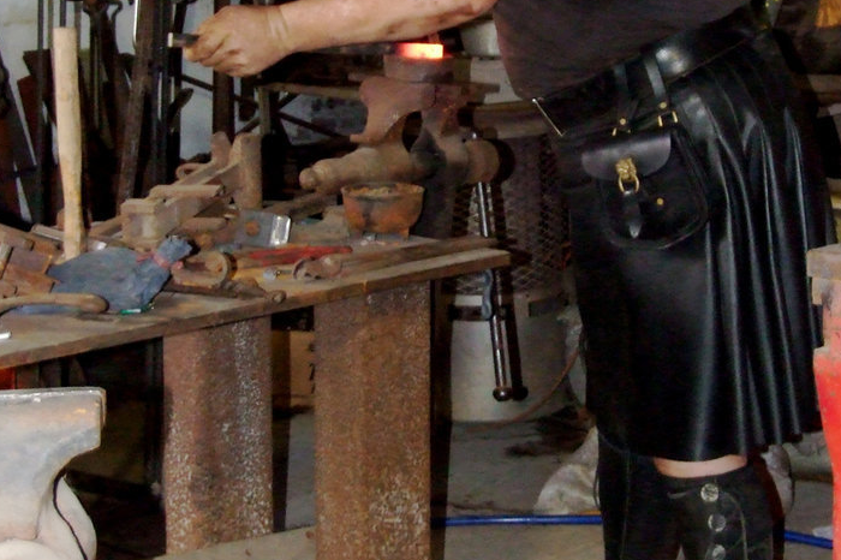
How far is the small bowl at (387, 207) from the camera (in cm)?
268.8
